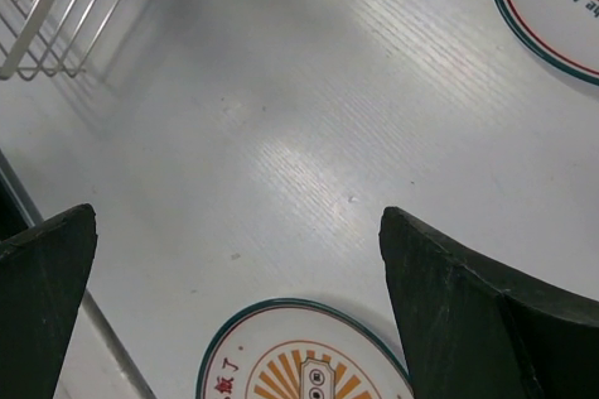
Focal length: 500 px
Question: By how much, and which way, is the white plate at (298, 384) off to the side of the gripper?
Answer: 1.6 inches to the right

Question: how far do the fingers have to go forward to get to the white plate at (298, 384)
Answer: 1.2 inches

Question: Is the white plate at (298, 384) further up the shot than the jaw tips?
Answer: no

